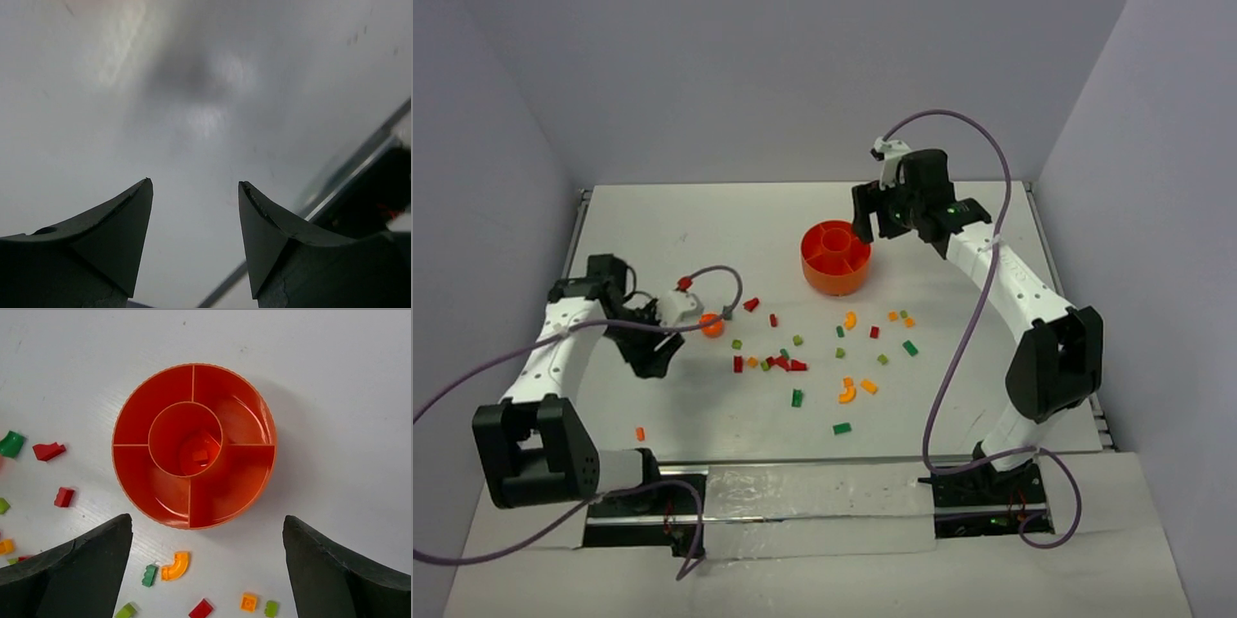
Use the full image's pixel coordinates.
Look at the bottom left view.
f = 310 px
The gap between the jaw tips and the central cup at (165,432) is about 14.9 cm.
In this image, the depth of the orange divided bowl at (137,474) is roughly 30.5 cm.
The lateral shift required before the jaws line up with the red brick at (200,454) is 1.4 cm left.
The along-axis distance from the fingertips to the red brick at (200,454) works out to 14.9 cm.
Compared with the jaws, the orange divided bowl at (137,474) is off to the left.
